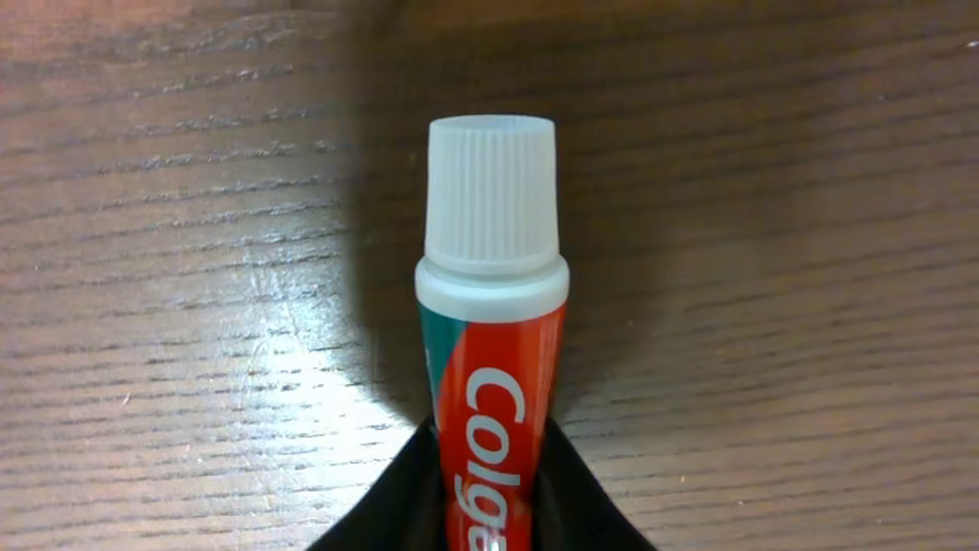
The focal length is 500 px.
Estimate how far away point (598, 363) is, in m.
0.09
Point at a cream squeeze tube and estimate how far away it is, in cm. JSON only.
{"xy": [491, 273], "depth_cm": 6.5}
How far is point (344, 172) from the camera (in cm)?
7.8
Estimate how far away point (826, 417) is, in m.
0.10
